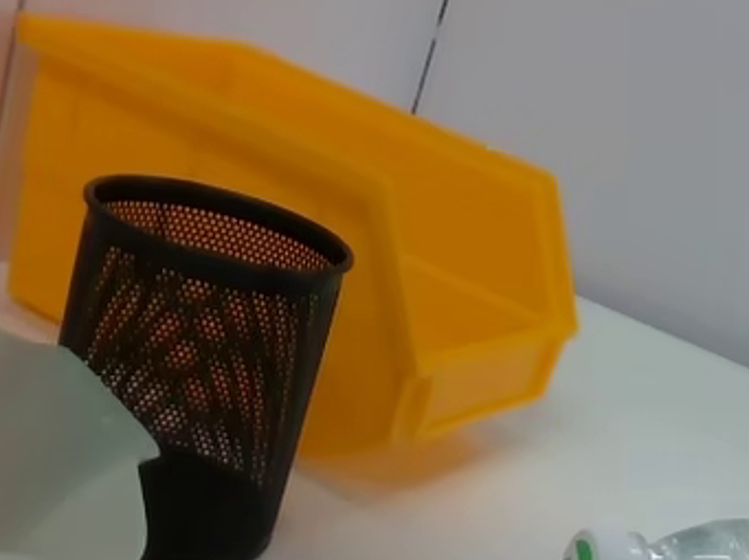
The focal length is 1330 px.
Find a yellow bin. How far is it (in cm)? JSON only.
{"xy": [457, 308], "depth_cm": 62.0}
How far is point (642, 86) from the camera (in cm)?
91.8
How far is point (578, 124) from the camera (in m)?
0.938
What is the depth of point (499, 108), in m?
0.952
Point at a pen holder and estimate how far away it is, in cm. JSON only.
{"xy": [203, 286], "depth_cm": 38.5}
